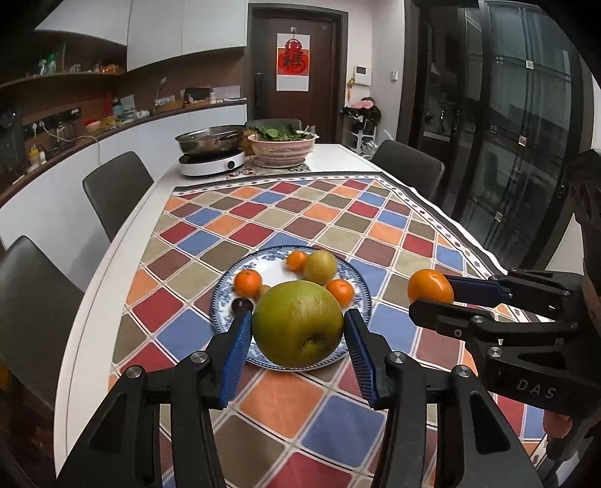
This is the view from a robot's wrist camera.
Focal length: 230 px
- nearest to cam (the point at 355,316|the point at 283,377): the point at 355,316
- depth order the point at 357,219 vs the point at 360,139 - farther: the point at 360,139
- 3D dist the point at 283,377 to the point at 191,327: 14.1 centimetres
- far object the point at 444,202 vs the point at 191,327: the point at 444,202
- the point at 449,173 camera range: 137.6 centimetres
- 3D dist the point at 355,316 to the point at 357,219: 42.1 centimetres
